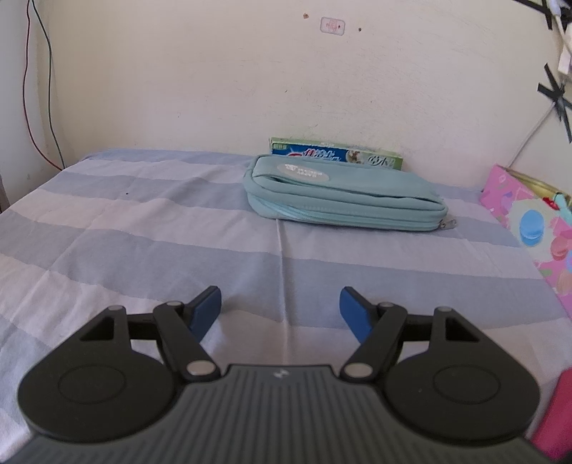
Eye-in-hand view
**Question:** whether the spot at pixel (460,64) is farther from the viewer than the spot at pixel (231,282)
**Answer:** Yes.

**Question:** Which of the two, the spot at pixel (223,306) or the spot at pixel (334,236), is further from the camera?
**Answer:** spot at pixel (334,236)

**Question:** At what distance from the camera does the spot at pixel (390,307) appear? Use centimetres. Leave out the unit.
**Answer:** 9.4

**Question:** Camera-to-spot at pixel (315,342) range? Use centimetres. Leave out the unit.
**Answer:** 14.5

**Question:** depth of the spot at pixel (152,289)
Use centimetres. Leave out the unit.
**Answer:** 16.5

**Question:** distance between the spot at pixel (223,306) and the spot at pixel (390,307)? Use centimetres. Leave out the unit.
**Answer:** 10.5

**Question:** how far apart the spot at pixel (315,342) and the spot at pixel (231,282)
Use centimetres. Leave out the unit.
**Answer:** 7.1

